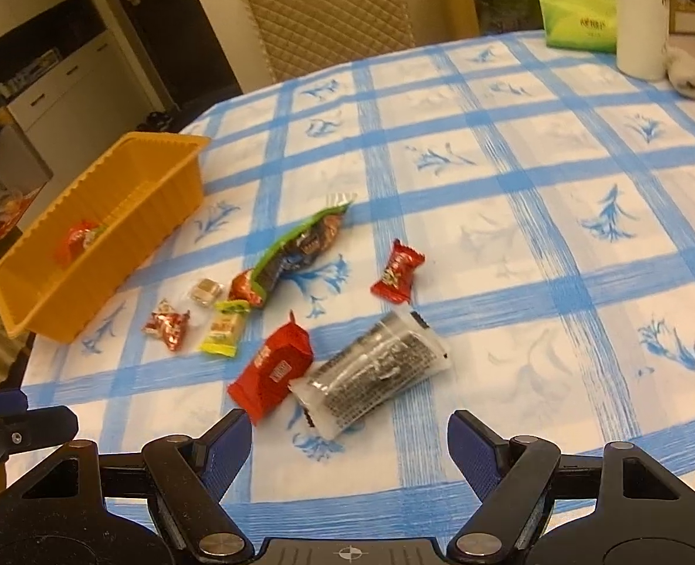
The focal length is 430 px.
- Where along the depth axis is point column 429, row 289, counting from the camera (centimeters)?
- 29.2 centimeters
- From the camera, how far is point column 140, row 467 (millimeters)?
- 78 millimeters
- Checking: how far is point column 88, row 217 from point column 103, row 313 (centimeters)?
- 18.8 centimeters
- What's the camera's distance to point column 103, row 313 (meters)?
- 0.387 meters
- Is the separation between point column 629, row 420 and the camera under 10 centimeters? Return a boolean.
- False
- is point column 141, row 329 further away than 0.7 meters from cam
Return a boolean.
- False
